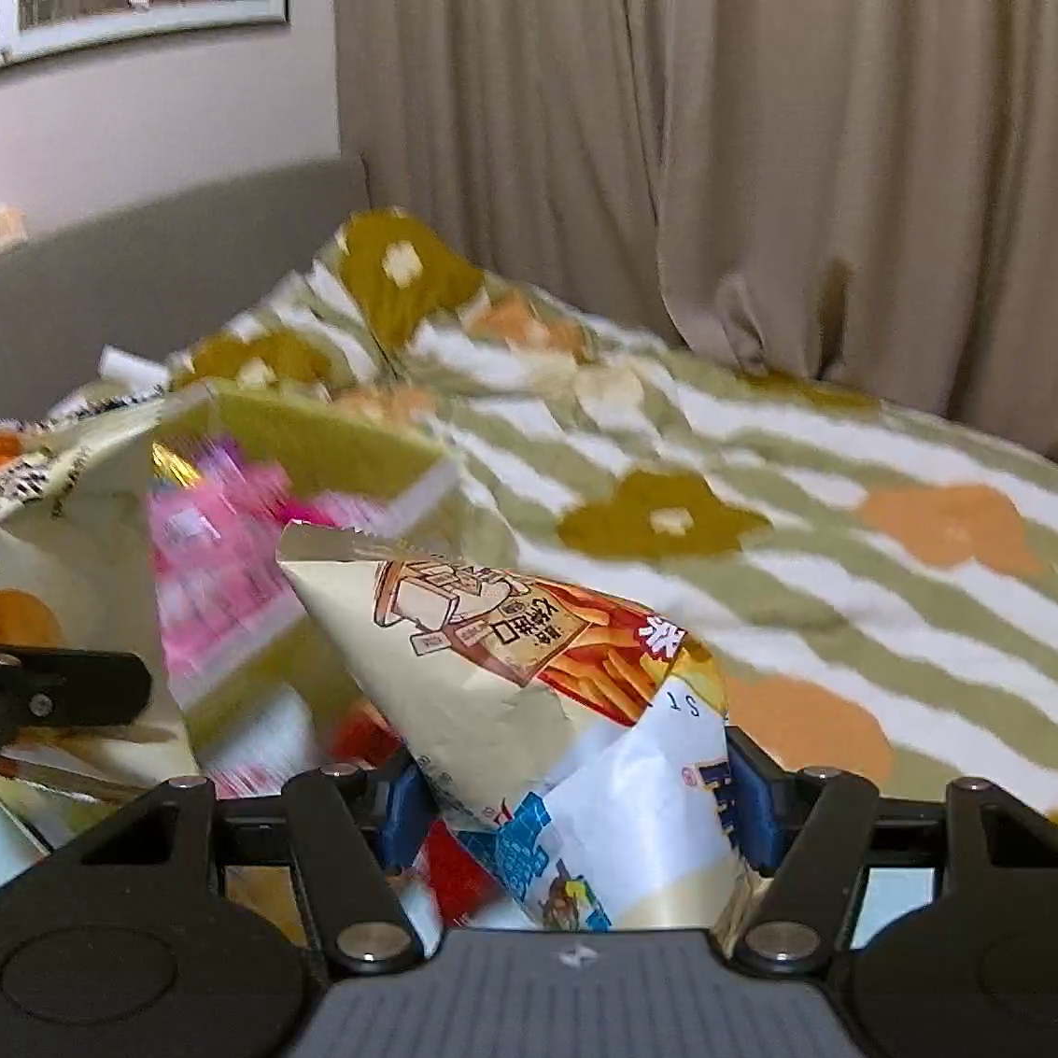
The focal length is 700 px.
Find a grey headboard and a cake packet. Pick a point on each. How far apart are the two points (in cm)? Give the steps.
Grey headboard: pixel (147, 280), depth ~ 112.1 cm
Cake packet: pixel (562, 718), depth ~ 11.4 cm
Gap in the image plane ~ 105.4 cm
Depth gap = 112.1 - 11.4 = 100.7 cm
Total distance = sqrt(gap in the image plane**2 + depth gap**2) = sqrt(105.4**2 + 100.7**2) = 145.8 cm
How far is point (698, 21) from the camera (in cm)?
93.1
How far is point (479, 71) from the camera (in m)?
1.256
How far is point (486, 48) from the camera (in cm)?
120.9
